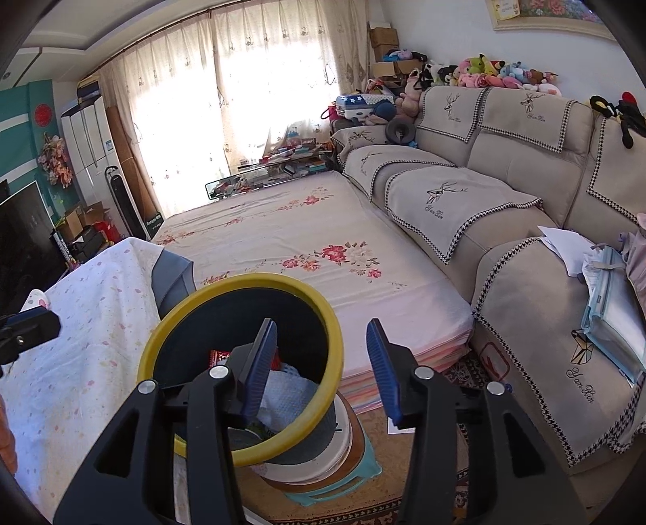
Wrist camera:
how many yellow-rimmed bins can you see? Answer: there's one yellow-rimmed bin.
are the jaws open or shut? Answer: the gripper is open.
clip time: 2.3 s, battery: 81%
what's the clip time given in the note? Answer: the clip time is 2.3 s.
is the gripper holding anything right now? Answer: no, there's nothing between its jaws.
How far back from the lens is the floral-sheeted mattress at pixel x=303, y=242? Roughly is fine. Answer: 1293 millimeters, roughly.
